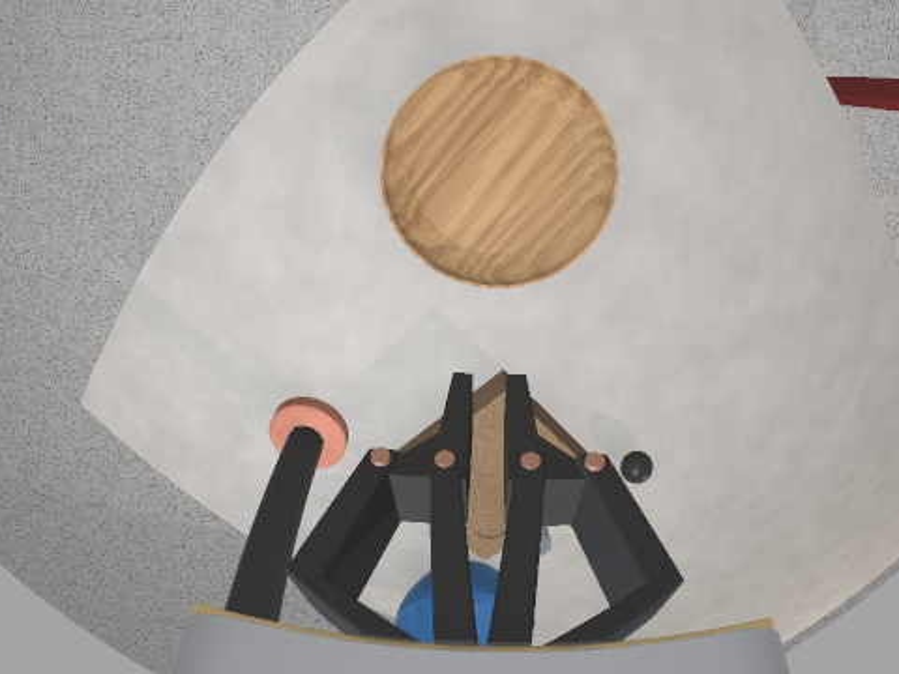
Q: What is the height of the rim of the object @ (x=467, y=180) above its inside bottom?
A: 2.3cm.
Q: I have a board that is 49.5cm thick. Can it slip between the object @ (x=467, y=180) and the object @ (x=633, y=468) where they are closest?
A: No.
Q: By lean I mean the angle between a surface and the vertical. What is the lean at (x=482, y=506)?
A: 90 deg.
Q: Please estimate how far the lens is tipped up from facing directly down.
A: 26 deg.
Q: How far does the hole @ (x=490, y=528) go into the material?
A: 0.3cm.
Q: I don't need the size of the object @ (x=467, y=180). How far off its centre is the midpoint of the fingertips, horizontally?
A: 4.5cm.
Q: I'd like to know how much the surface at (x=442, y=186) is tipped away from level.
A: 0 deg.
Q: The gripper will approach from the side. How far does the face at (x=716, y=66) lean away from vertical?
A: 90 deg.
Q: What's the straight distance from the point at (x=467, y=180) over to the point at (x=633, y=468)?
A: 36.2cm.
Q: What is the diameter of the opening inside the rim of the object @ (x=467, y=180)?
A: 19.3cm.
